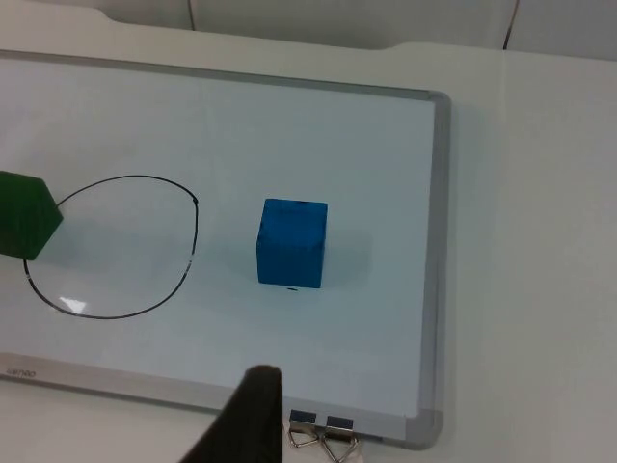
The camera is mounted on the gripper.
1. what's the real distance the blue cube located at x=291, y=242 to the surface at x=517, y=35
Tell me briefly.
My estimate is 0.440 m.
2. How far off is the surface at x=274, y=159 from whoever took this picture? Tell me briefly.
0.567 m or so.
3. Along the viewing direction, how far away is the surface at x=255, y=294? Tell me briefly.
0.463 m from the camera.
4. what is distance of the blue cube located at x=291, y=242 to the camera
Tell me briefly.
Its depth is about 0.430 m.
5. Looking at this photo, what's the depth of the surface at x=473, y=335? Tell me briefly.
It's about 0.444 m away.
6. distance camera the surface at x=257, y=205
Tell me briefly.
0.526 m from the camera.
7. What distance is there between the surface at x=274, y=159 and the surface at x=72, y=58? Tell me briefly.
That's roughly 0.296 m.
